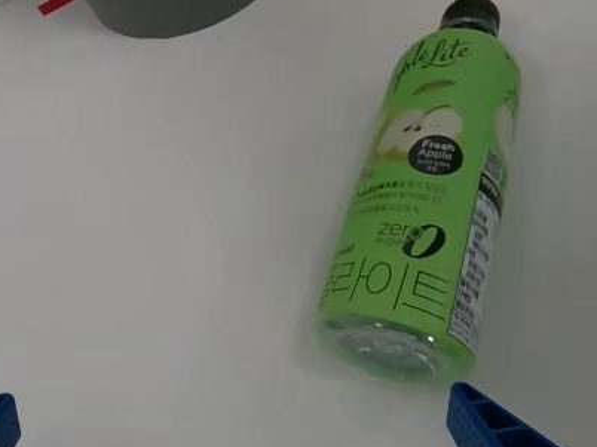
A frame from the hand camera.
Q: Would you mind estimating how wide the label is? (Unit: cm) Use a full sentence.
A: The breadth of the label is about 5.8 cm.
